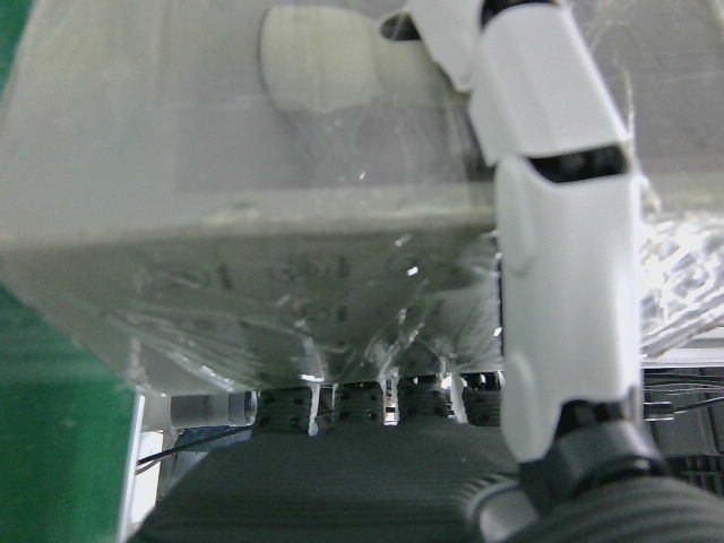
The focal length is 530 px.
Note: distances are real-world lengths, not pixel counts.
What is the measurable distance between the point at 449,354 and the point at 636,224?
0.078 metres

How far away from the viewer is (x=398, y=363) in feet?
0.496

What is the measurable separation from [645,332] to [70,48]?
0.470ft

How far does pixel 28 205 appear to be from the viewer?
0.282 ft

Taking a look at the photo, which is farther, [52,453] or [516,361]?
[52,453]

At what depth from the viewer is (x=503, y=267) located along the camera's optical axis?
8.1 cm

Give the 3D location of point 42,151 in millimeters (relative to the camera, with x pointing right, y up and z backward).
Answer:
(-55, 21, -90)

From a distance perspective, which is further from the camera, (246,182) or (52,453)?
(52,453)

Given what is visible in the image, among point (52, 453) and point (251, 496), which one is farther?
point (52, 453)

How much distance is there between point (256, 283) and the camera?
0.331 feet

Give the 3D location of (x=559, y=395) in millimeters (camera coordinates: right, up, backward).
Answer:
(27, -17, -73)

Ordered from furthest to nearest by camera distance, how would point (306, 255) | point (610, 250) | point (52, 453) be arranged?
point (52, 453) > point (306, 255) > point (610, 250)

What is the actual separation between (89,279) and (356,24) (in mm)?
71

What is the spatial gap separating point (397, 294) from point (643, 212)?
0.047 meters

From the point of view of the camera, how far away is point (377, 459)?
0.298 ft

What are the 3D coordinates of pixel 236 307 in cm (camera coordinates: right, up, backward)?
(-2.7, -0.7, -11.0)

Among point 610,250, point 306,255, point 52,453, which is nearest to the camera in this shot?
point 610,250

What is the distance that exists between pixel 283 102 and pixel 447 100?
0.097ft

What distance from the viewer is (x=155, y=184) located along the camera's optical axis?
87 millimetres

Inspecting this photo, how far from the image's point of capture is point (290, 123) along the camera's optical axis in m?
0.092

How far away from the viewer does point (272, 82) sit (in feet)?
0.315

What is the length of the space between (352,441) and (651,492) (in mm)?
49

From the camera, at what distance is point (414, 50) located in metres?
0.098
